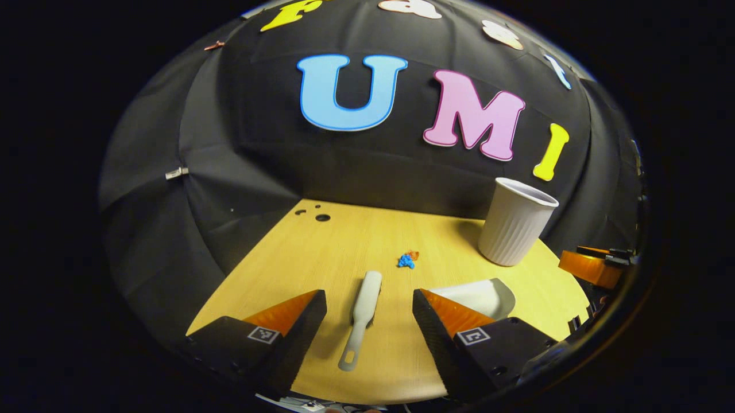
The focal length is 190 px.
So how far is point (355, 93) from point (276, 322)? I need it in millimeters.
573
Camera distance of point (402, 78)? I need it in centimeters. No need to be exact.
40
